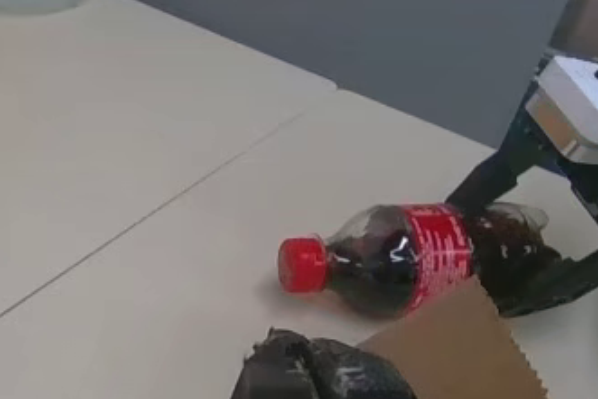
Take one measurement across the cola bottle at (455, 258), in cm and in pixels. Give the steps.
Actual size ≈ 14.5 cm
Edge pixels: (278, 265), (558, 254)
Size in the image = √((558 - 278)² + (265 - 254)²) = 280 px
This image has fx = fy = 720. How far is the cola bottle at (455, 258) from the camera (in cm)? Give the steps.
Depth = focal length × actual size / size in the image = 720 × 14.5 / 280 = 37.3 cm
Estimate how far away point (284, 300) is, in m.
0.40
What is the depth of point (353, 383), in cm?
7.4
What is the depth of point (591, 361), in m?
0.41
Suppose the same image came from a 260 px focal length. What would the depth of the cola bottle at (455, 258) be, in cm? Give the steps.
Depth = focal length × actual size / size in the image = 260 × 14.5 / 280 = 13.5 cm
